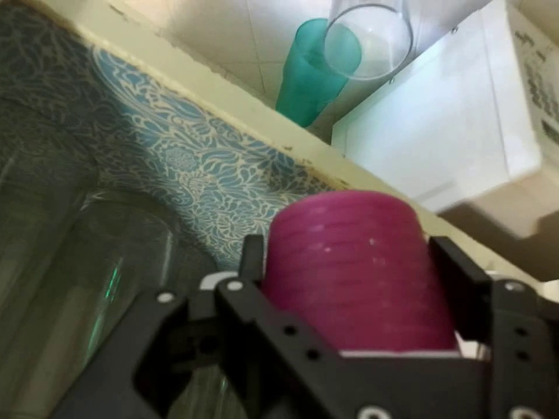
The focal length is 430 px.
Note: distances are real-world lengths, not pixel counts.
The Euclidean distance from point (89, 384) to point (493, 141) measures 40.9 cm.
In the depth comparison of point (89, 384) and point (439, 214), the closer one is point (89, 384).
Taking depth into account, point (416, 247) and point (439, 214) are 30.7 cm apart.
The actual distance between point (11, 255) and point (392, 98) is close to 48.9 cm.
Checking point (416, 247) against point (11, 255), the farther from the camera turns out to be point (11, 255).
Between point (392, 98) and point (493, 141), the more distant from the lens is point (392, 98).
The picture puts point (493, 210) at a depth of 41.1 cm.
